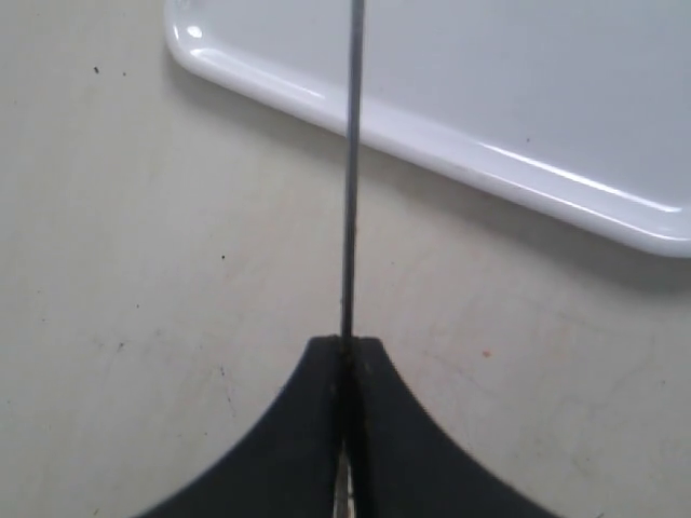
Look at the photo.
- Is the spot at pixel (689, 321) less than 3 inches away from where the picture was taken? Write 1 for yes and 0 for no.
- 0
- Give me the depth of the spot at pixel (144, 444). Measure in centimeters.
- About 25.6 centimeters
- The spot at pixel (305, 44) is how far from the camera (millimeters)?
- About 236 millimeters
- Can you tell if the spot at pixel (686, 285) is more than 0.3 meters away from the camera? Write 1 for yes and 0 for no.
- 0
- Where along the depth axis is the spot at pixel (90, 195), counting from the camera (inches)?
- About 10.9 inches
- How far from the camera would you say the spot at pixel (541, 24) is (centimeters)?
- About 19.9 centimeters
